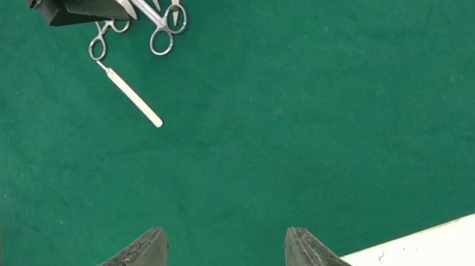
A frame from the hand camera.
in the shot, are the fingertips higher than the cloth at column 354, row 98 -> no
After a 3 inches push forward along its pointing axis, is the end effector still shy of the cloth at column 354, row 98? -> yes
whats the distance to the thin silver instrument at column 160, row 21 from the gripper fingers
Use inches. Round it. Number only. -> 13
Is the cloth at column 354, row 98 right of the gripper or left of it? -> right
